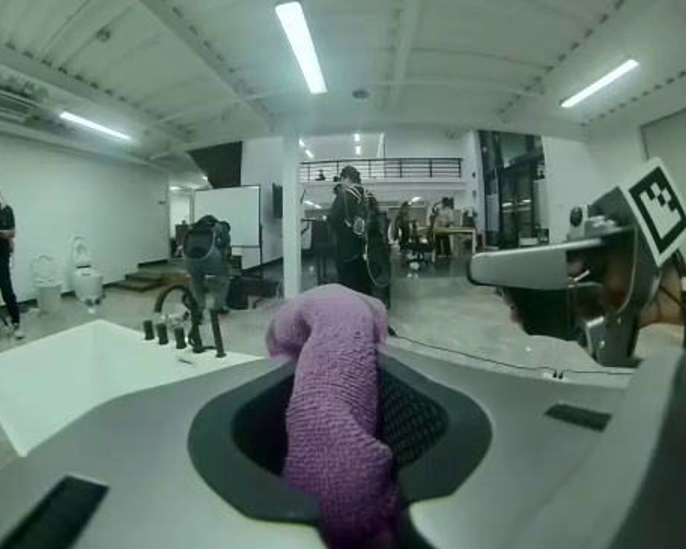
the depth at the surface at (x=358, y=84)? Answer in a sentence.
The surface at (x=358, y=84) is at a depth of 2.09 meters.
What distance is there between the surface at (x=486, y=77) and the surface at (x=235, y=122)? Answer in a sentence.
Going straight from the surface at (x=486, y=77) to the surface at (x=235, y=122) covers 3.49 meters.
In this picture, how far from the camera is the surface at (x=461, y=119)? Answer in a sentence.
The distance from the camera to the surface at (x=461, y=119) comes out to 2.65 meters.
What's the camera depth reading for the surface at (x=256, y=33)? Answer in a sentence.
The picture puts the surface at (x=256, y=33) at a depth of 1.18 meters.
